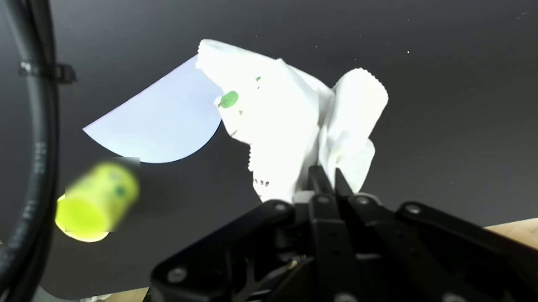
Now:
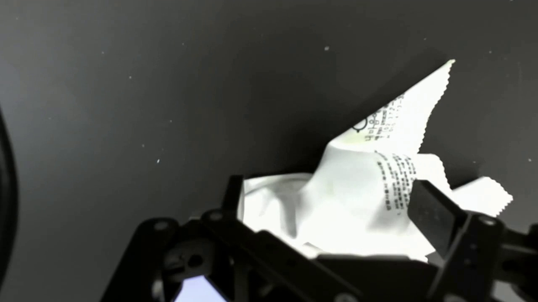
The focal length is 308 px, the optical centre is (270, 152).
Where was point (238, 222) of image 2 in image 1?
on the gripper
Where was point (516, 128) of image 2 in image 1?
[383, 21]
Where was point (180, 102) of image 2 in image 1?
out of view
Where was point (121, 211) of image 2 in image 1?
[179, 12]
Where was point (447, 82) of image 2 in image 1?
out of view
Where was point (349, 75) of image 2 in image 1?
out of view
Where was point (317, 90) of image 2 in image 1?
out of view
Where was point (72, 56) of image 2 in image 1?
out of view
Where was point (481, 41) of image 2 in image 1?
out of view
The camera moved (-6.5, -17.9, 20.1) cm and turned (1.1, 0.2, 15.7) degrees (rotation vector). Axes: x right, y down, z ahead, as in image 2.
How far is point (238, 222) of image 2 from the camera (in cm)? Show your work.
Match in image 1: it moves with the camera, so can't triangulate
Estimated depth ≈ 11.2 cm
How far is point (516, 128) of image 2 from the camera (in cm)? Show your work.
Match in image 1: (383, 21)
Lens distortion: small
With the camera's turn undone = (383, 21) rotated by (-1.1, -0.2, -15.7) degrees = (342, 3)
Shift in x = 342 - 516 = -174 px
Pixels from centre = 342 - 270 = 72 px
Depth = (focal length · move right - pixels from centre · move ahead) / shift = (308 · (-6.5) - 72 · 20.1) / (-174) = (-2002 - 1447.2) / (-174) = -3449.2 / (-174) = 19.8 cm
